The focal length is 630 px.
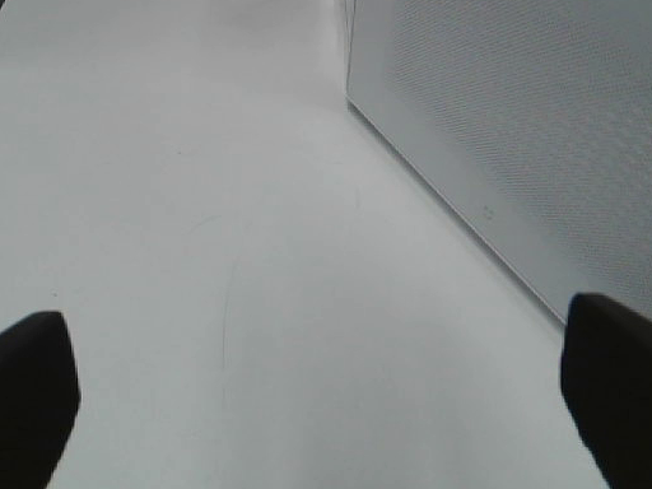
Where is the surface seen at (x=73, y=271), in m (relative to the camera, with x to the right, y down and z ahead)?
(-0.170, 0.018, 0.424)

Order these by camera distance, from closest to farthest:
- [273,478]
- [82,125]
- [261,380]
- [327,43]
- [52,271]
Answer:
[273,478]
[261,380]
[52,271]
[82,125]
[327,43]

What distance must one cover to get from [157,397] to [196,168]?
7.38 inches

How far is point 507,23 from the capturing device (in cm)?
34.3

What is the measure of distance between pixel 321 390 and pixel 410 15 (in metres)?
0.249

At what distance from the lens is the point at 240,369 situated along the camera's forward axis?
0.387 meters

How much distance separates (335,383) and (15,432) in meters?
0.295

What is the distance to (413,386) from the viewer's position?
385 mm

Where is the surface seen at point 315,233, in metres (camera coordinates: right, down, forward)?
(-0.008, -0.008, 0.454)

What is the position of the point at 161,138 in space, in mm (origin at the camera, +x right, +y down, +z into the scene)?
(-134, -86, 506)

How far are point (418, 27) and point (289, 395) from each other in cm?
25.0

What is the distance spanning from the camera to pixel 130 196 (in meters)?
0.466

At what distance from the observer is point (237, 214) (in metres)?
0.461

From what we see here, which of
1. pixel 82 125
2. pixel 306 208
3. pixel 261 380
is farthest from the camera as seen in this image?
pixel 82 125

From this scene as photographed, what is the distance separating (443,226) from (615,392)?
36.0cm

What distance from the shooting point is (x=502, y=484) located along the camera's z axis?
13.94 inches

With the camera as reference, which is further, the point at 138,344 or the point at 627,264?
the point at 138,344

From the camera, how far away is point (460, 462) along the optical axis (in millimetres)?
359

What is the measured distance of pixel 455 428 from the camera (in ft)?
1.219

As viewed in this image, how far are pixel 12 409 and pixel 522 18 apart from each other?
0.316 meters

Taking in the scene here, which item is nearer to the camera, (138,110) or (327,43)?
(138,110)

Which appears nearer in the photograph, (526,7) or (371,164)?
(526,7)

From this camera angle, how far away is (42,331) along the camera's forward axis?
107 mm
